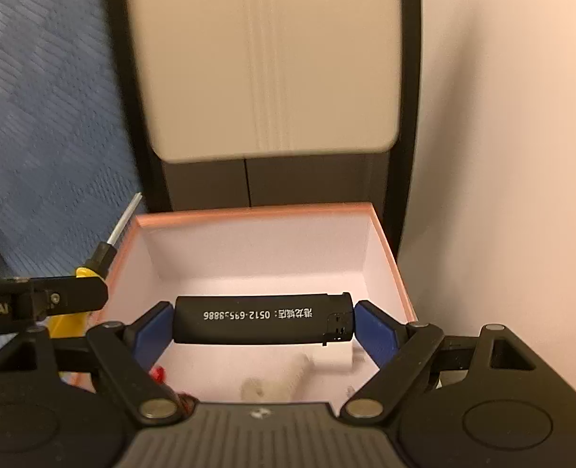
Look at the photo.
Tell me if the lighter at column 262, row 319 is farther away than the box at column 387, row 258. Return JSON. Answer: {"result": false}
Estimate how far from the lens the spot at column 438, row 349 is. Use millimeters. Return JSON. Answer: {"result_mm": 84}
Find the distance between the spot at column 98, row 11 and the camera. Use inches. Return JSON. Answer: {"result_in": 11.4}
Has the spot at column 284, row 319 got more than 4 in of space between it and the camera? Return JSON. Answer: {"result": true}
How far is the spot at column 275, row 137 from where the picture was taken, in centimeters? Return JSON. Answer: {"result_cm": 38.4}
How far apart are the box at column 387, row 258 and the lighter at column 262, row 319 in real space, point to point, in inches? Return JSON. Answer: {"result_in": 9.6}
